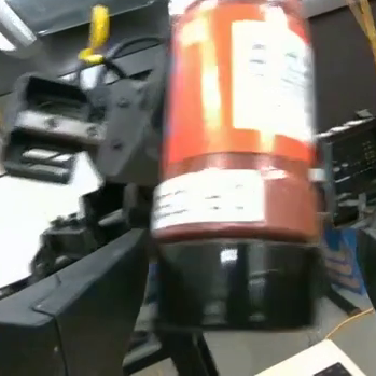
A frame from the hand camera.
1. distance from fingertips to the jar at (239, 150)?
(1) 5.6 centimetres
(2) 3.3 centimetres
2
